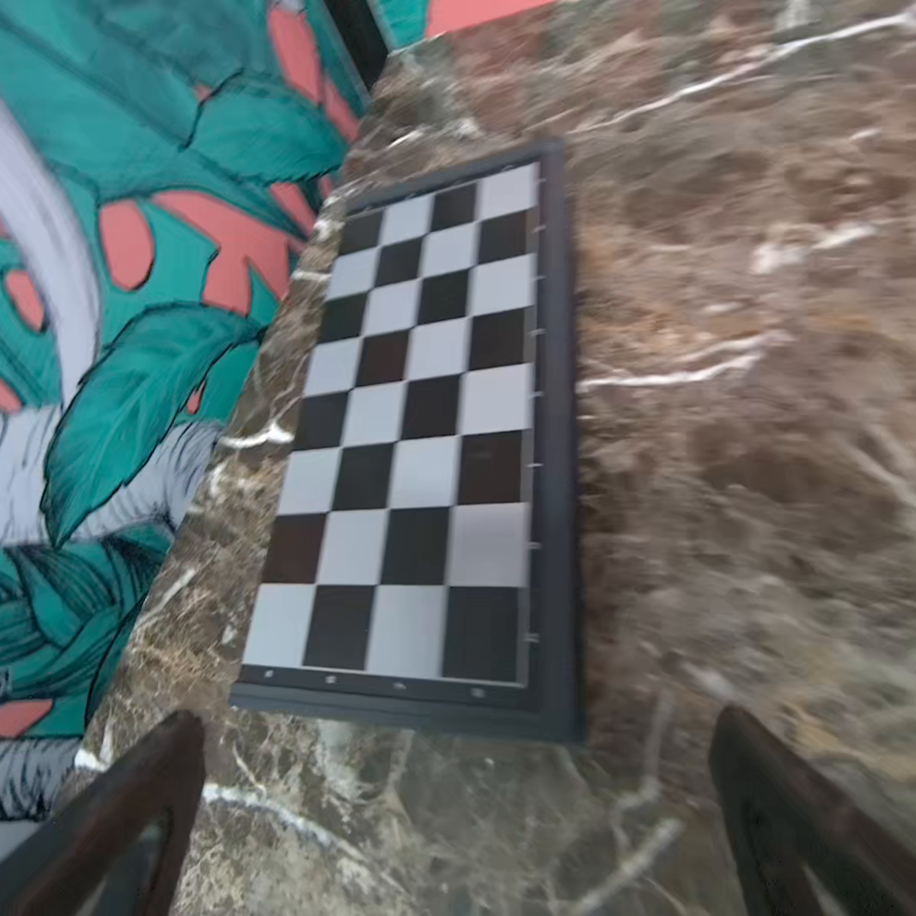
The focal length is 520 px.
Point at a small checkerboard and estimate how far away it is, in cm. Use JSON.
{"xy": [402, 567], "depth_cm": 18.8}
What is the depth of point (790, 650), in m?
0.17
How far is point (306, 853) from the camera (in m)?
0.19
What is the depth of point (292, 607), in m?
0.20
